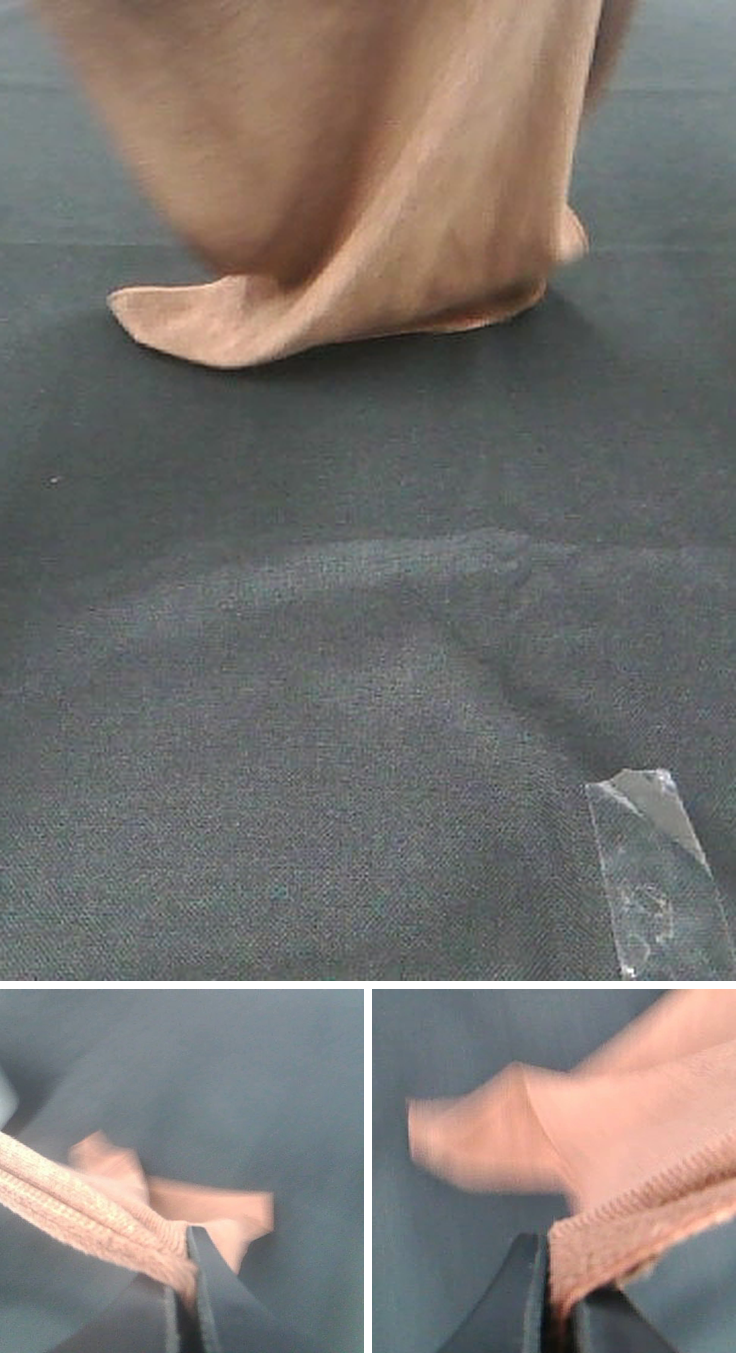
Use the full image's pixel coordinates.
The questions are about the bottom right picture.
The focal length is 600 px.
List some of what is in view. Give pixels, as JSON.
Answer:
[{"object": "towel", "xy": [734, 1159]}]

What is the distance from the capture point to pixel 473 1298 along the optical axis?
1.557 ft

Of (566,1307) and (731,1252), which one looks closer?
(566,1307)

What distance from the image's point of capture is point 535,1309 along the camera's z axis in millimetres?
91

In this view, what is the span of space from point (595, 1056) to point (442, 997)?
0.491 ft

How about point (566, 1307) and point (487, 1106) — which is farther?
point (487, 1106)

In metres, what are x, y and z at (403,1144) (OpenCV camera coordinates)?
(-0.126, -0.023, 0.501)

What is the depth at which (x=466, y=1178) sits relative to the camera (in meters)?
0.494

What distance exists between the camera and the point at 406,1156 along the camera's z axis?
19.65 inches

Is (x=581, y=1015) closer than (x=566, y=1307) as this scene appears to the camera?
No

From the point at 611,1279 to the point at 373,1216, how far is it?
0.418 m

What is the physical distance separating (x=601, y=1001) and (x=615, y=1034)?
0.035 metres

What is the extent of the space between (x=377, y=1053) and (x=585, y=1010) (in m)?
0.188

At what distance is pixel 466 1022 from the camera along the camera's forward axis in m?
0.528

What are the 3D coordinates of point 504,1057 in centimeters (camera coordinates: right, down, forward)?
(-4.4, -9.9, 52.1)

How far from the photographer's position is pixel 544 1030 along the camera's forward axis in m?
0.528

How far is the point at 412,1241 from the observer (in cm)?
48.3

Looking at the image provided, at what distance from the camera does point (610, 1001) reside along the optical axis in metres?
0.536
